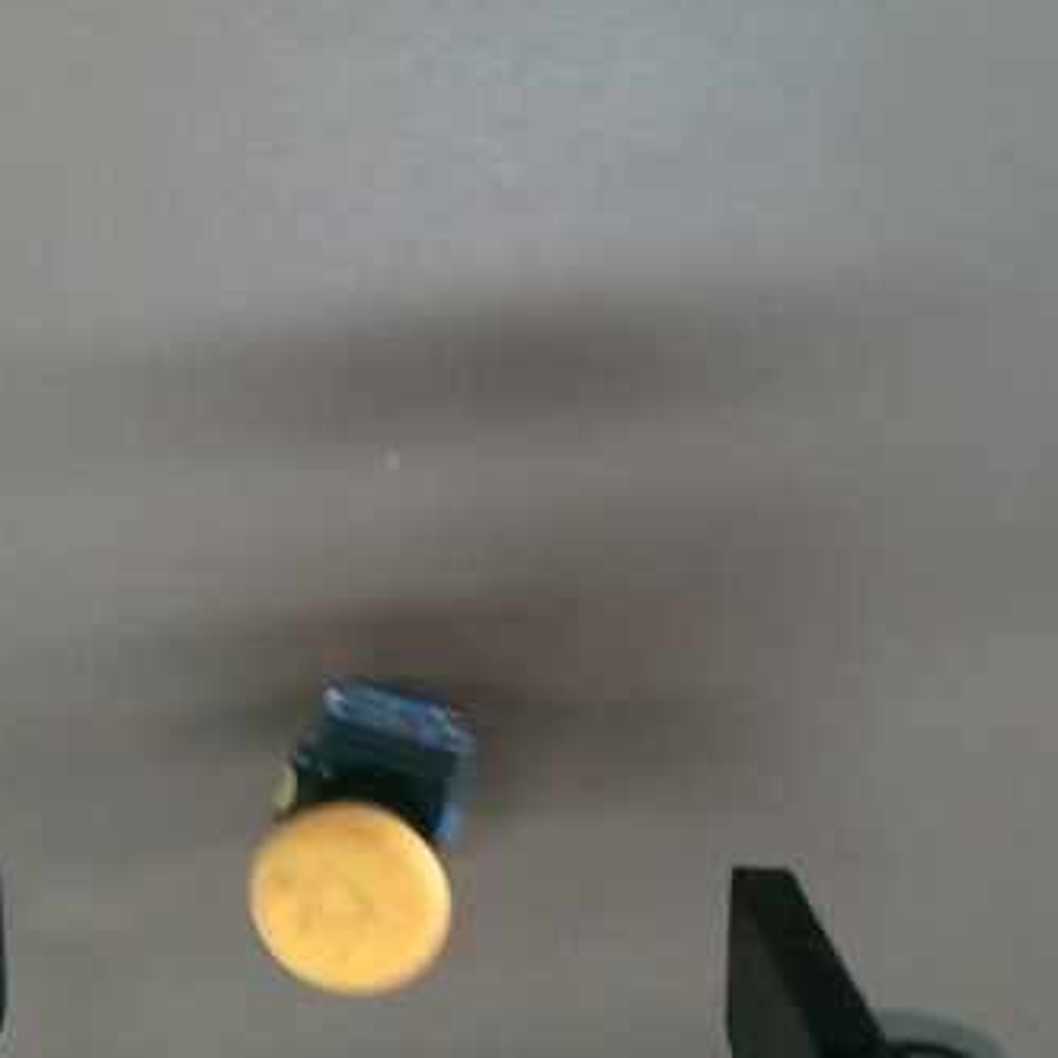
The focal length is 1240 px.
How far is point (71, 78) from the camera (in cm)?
29.4
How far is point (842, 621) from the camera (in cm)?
30.7
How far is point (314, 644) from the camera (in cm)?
31.5
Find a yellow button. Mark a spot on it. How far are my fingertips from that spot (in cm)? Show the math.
Where the fingertips would meet: at (377, 899), depth ~ 16.4 cm
Yellow button: at (346, 883), depth ~ 24.1 cm
Ahead = object depth - fingertip depth = 24.1 - 16.4 = 7.7 cm
Right of the fingertips ~ -1.1 cm
Down from the fingertips ~ 2.5 cm
Total distance = sqrt(ahead**2 + right**2 + down**2) = sqrt(7.7**2 + (-1.1)**2 + 2.5**2) = 8.2 cm
